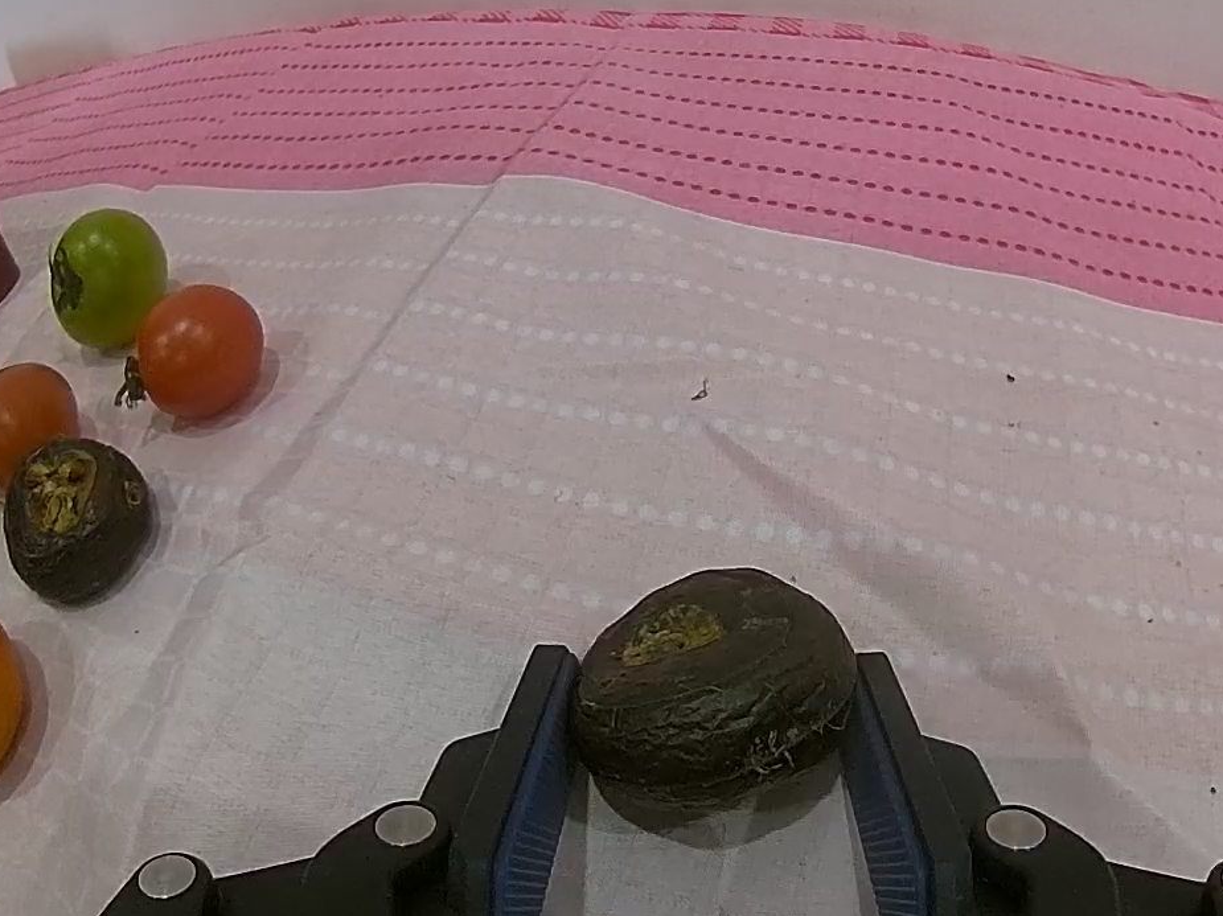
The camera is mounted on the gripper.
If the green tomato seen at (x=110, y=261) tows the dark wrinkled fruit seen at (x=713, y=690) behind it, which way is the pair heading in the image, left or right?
Left.
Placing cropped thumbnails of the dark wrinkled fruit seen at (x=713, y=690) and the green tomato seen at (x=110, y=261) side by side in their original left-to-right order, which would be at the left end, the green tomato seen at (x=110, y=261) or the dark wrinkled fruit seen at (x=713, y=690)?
The green tomato.
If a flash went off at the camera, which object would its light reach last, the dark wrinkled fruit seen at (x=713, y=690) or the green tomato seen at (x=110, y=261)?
The green tomato.
